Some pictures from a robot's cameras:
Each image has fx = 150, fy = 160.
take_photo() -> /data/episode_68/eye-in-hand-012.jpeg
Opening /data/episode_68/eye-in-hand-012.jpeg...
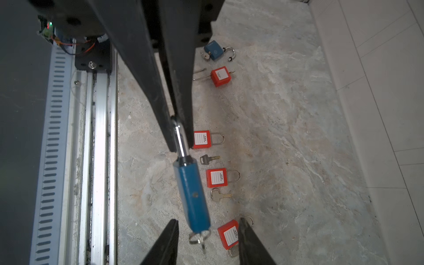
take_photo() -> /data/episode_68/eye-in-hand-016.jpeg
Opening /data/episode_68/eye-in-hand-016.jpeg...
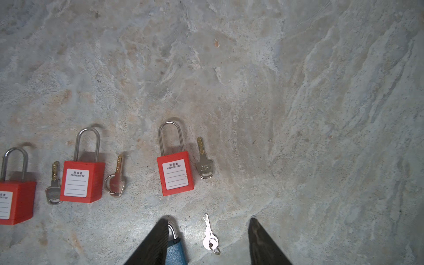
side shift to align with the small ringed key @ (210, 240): 1.0 centimeters to the right.
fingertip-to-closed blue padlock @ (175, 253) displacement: 3.3 centimeters to the left, 10.8 centimeters down, 4.5 centimeters forward.
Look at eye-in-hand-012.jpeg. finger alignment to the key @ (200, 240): 0.4 centimeters to the left, 17.8 centimeters down.
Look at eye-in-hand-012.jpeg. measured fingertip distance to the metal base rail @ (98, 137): 32.8 centimeters.
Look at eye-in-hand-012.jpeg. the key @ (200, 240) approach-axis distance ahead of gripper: 10.4 centimeters.
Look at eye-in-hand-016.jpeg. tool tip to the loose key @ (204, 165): 11.0 centimeters.
